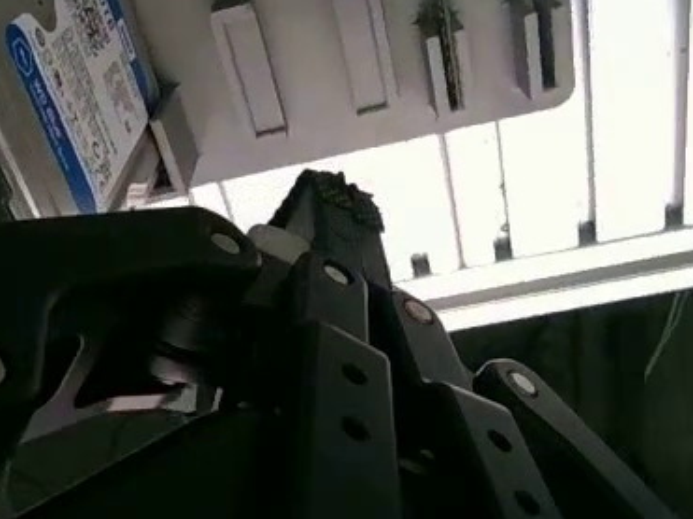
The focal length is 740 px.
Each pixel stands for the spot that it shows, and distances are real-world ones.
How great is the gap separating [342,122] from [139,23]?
0.093m

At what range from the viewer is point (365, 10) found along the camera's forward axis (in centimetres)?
28.6

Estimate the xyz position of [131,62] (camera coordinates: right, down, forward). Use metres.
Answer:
(-0.080, -0.074, 0.271)

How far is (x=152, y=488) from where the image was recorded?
0.073m

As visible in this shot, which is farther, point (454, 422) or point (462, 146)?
point (462, 146)

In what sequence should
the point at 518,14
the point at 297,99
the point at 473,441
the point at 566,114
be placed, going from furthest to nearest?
the point at 566,114 > the point at 297,99 > the point at 518,14 > the point at 473,441

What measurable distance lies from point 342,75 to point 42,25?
135 millimetres

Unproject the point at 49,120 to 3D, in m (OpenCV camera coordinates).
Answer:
(-0.080, -0.038, 0.195)

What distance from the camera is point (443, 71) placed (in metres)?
0.286

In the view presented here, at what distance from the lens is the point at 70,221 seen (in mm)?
96

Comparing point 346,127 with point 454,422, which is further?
point 346,127

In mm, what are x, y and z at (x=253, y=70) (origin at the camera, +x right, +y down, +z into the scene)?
(-38, -76, 296)

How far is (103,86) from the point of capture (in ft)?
0.782

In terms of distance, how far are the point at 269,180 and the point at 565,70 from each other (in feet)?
0.436

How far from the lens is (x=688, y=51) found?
1.047 ft

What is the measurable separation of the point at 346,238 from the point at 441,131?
7.49 inches

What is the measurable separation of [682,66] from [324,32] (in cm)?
15.2

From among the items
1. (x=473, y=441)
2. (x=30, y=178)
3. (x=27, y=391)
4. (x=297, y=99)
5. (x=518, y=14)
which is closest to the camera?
(x=27, y=391)

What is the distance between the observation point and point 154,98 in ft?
0.962

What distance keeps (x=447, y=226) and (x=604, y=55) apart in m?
0.100

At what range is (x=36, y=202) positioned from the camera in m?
0.180

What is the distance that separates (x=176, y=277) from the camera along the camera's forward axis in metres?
0.102

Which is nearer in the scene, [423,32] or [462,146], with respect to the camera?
[423,32]
